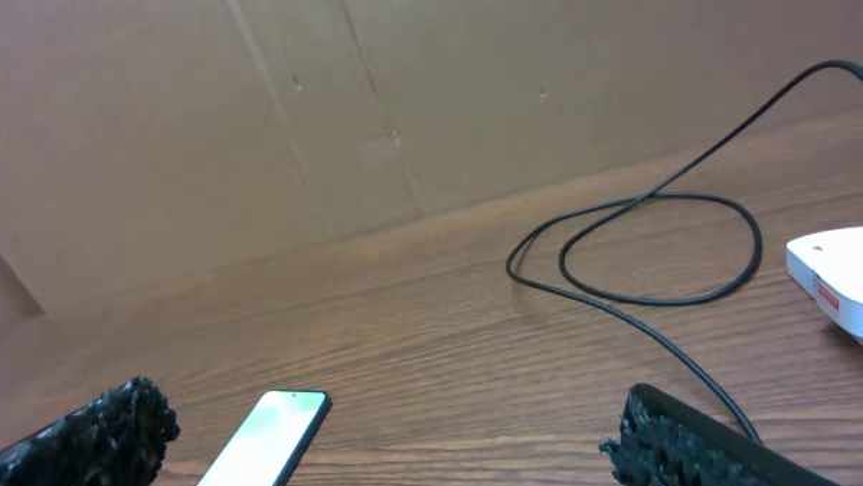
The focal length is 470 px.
1. For the TCP to reach the phone, what translation is needed in the TCP frame (centimetres)?
Left 11.0 cm, down 23.1 cm, forward 16.7 cm.
